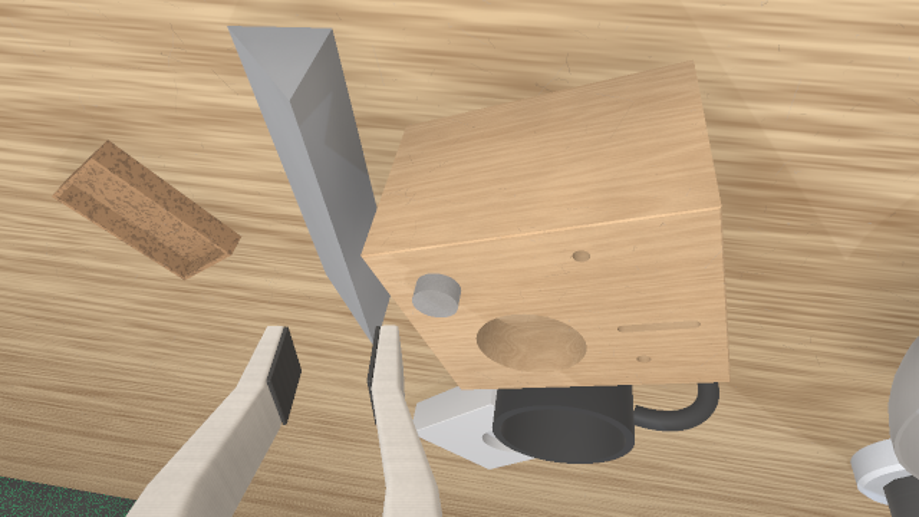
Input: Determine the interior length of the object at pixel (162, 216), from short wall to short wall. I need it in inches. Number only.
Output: 3.0
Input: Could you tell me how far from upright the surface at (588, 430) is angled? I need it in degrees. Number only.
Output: 0
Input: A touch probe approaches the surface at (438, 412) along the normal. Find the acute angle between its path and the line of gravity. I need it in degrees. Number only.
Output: 90
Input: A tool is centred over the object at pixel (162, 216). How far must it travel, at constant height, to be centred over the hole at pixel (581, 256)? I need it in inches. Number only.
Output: 9.3
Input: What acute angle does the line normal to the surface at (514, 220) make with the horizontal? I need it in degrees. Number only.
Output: 0
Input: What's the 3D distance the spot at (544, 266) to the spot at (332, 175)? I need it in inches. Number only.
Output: 3.7
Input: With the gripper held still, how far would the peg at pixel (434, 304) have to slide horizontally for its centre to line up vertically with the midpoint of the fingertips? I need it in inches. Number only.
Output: 1.8
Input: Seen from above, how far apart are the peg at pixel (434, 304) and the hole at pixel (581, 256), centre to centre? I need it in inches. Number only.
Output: 2.1
